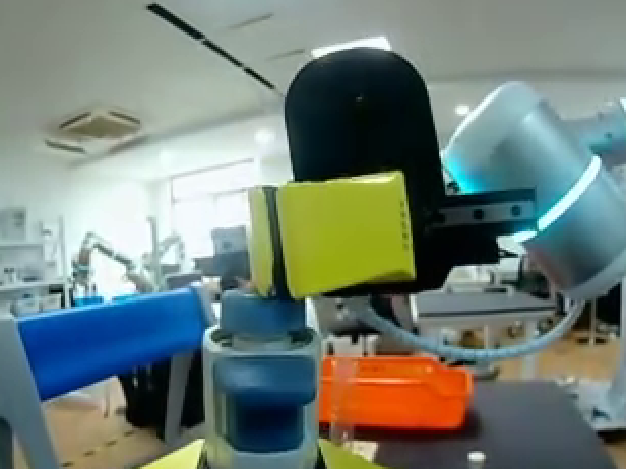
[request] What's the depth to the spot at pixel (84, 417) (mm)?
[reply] The spot at pixel (84, 417) sits about 2572 mm away.
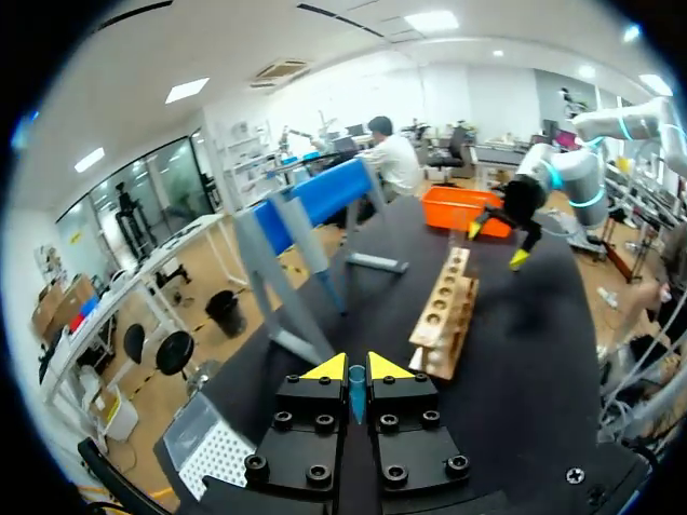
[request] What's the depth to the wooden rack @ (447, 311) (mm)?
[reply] The wooden rack @ (447, 311) sits about 297 mm away.
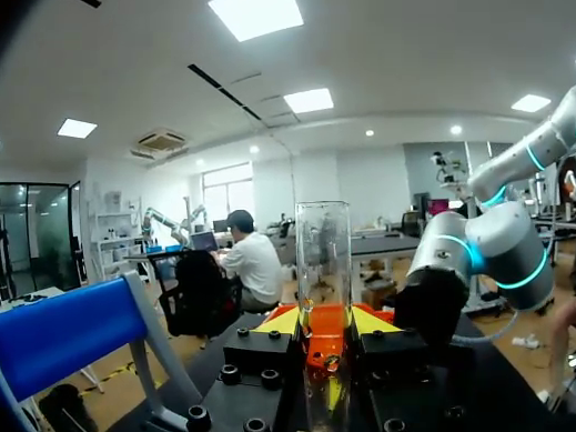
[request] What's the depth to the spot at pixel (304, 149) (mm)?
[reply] The spot at pixel (304, 149) sits about 5086 mm away.
